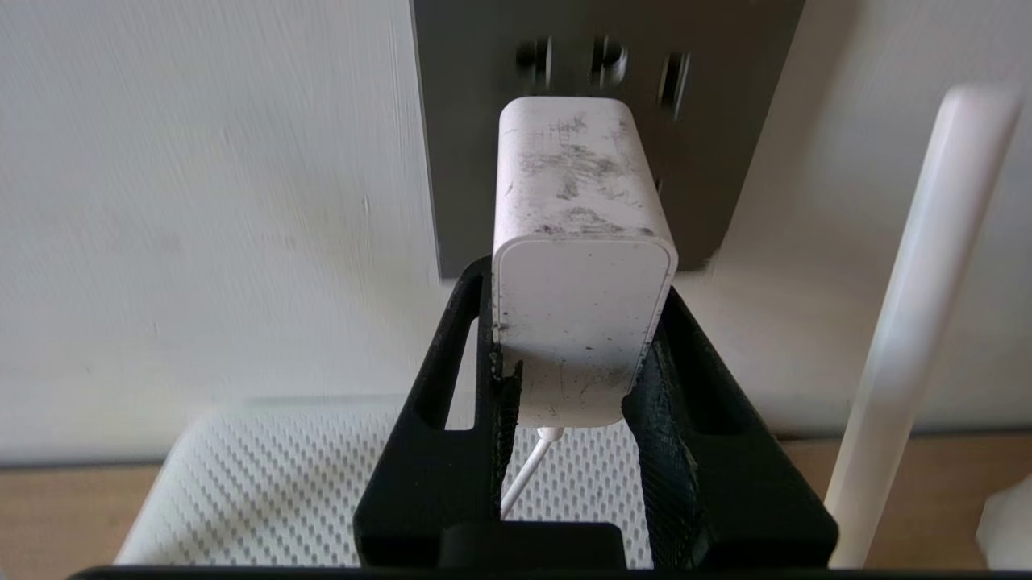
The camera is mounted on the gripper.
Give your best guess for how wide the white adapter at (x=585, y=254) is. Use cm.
3.0cm
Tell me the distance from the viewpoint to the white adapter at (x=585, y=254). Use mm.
84mm
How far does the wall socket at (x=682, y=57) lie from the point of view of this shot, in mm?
122mm
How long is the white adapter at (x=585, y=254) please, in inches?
2.8in
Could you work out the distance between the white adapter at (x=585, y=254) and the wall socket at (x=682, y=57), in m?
0.068m
